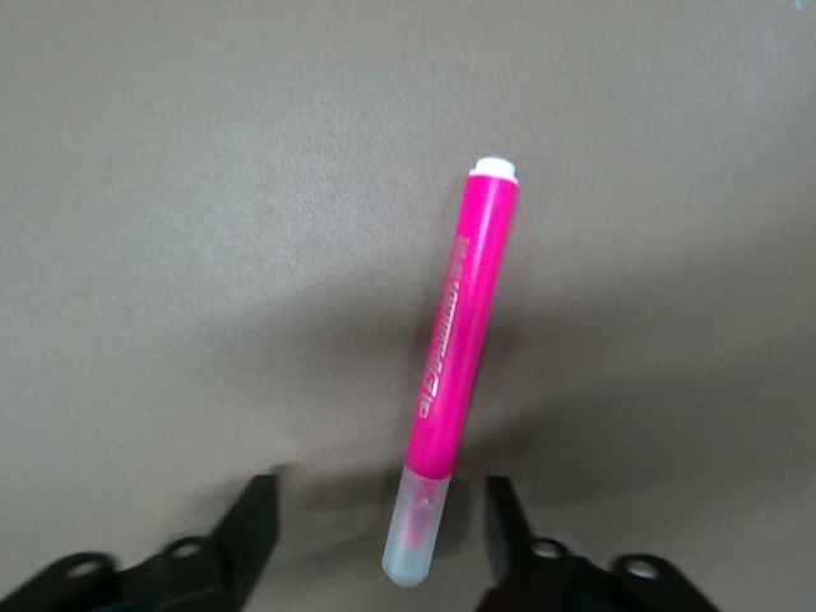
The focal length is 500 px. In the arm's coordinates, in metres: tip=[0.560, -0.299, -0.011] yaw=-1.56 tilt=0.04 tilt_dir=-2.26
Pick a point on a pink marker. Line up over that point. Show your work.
Pink marker: pixel (488, 200)
Where the gripper would land: (380, 498)
Error right in the picture ≈ 0.032 m
Error up in the picture ≈ 0.095 m
Picture right, in the arm's axes = (cos(yaw), sin(yaw)) = (cos(-1.56), sin(-1.56)) = (0.011, -1.000)
Picture up, in the arm's axes = (-sin(yaw), cos(yaw)) = (1.000, 0.011)
Move = error right × picture right + error up × picture up = 0.032 × (0.011, -1.000) + 0.095 × (1.000, 0.011) = (0.095, -0.031) m
Target = tip + move = (0.560, -0.299) + (0.095, -0.031) = (0.655, -0.330) m
Distance to move = √(0.095² + (-0.031)²) = 0.100 m
Lined up to begin with (within 0.02 m)? 0.100 ≥ 0.02, so no
